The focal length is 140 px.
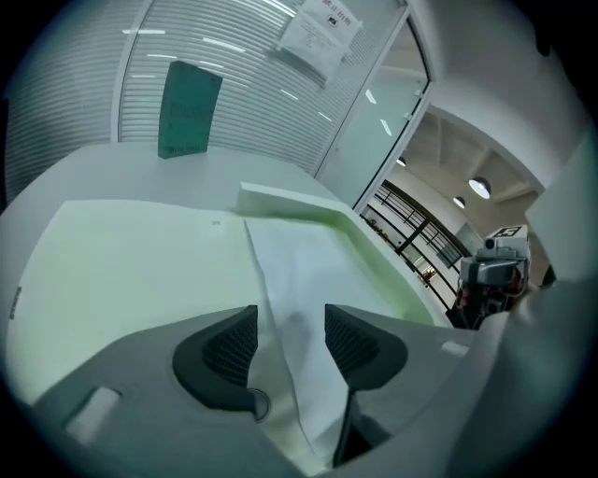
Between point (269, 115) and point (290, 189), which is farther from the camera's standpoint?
point (269, 115)

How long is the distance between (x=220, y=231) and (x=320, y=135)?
0.866m

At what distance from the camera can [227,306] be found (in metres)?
0.116

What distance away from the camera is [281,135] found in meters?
0.639

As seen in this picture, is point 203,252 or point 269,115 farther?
point 269,115

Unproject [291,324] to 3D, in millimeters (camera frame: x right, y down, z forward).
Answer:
(-4, 87, 126)

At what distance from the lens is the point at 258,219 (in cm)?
22.8

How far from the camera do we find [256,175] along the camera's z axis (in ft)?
1.290

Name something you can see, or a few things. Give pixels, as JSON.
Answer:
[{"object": "open folder", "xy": [122, 266]}]

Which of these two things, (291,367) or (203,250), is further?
(203,250)

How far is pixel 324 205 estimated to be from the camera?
250 millimetres

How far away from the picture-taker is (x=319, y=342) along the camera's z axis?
0.392 feet

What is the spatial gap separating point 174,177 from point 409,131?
201.6 centimetres

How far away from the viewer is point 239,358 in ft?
0.221

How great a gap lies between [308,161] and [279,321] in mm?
923

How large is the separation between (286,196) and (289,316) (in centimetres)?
17.0

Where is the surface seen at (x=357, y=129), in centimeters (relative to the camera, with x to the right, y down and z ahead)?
(73.5, -130.1, 138.7)

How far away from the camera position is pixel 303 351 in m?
0.108
